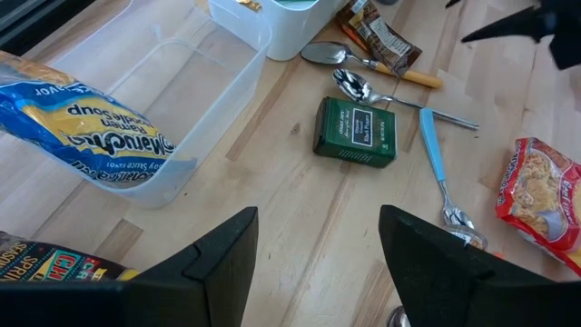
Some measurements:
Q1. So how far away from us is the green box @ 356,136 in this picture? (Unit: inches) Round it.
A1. 12 inches

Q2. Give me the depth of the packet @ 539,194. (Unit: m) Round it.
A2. 0.31 meters

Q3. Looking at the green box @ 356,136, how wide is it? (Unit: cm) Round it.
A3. 8 centimeters

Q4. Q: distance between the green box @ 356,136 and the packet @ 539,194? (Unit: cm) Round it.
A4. 21 centimeters

